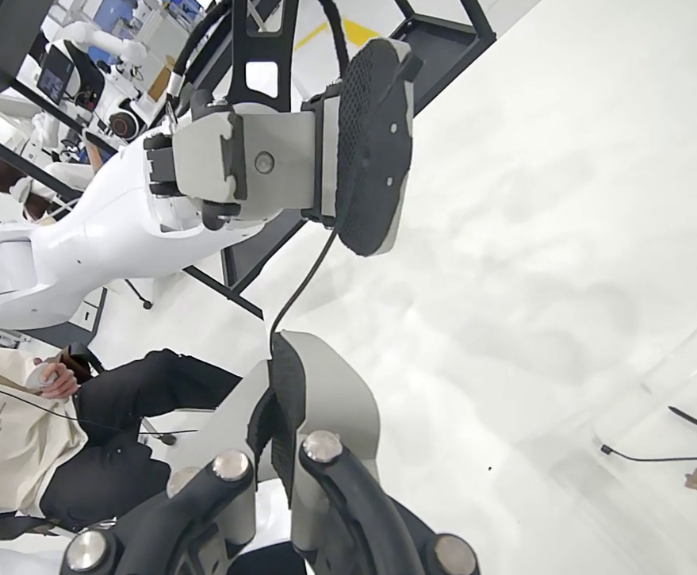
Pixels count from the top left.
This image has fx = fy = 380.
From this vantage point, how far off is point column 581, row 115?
Approximately 13.0 inches
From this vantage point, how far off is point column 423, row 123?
Approximately 17.5 inches
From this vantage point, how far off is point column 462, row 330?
Approximately 11.5 inches
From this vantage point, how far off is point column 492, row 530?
Approximately 8.4 inches
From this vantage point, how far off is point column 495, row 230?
Approximately 12.6 inches
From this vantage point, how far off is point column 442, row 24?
Approximately 35.4 inches
